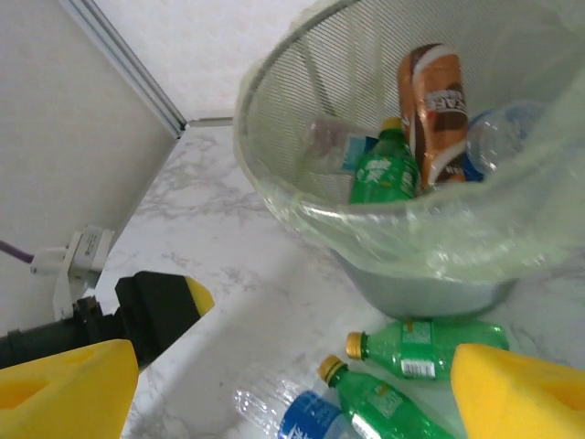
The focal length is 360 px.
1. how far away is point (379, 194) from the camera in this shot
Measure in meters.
0.323
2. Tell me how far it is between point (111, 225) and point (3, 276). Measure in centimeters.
22.0
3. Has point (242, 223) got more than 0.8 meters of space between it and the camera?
no
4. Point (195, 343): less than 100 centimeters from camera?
yes
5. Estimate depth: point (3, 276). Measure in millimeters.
622
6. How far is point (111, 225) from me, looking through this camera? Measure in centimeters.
79.6
